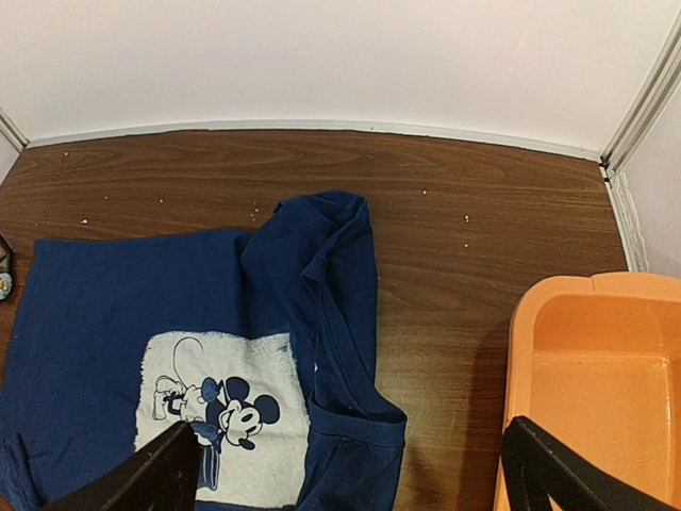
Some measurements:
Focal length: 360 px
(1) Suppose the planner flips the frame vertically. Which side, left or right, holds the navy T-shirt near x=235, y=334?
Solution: left
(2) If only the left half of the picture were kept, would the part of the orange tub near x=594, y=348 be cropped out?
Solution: yes
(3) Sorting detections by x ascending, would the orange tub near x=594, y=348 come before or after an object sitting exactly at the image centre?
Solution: after
